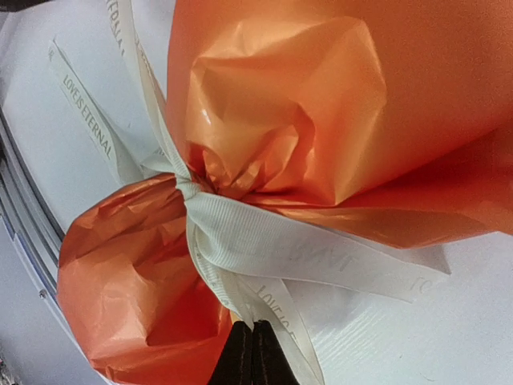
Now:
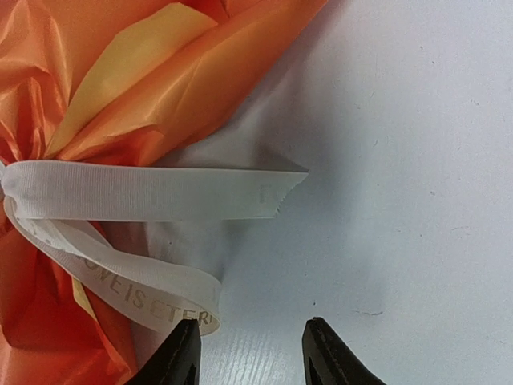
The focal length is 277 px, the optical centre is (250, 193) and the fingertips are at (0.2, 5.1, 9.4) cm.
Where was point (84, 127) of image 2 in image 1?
[342, 203]
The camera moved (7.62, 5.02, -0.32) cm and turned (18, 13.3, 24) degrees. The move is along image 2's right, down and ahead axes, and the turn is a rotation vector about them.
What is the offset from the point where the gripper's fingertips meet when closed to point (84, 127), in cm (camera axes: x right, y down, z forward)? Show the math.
Same point in image 1: (342, 203)
Lens distortion: too large to triangulate
Estimated depth ≈ 9.1 cm
Right of the camera ≈ -6.4 cm
Down from the camera ≈ -2.5 cm
Offset = (right, down, depth) - fingertips = (-6.4, -2.5, 9.1) - (0.2, 5.1, 9.4) = (-6.6, -7.6, -0.3) cm
Between the fingers? no
